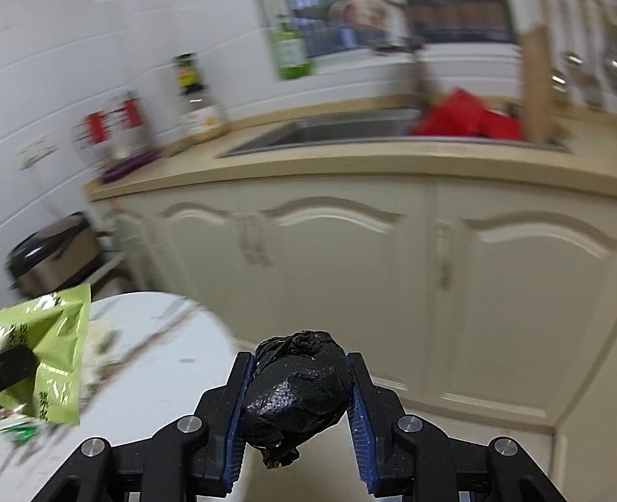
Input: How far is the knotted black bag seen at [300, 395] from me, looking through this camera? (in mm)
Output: 87 millimeters
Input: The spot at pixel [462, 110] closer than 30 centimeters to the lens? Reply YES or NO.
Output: NO
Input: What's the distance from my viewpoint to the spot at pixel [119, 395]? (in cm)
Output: 29.5 centimeters
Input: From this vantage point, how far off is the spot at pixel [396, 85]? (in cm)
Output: 94.2 centimeters
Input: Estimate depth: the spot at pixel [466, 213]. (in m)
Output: 0.499 meters
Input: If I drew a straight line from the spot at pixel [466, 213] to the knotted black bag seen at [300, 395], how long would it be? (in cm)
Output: 50.3 centimeters
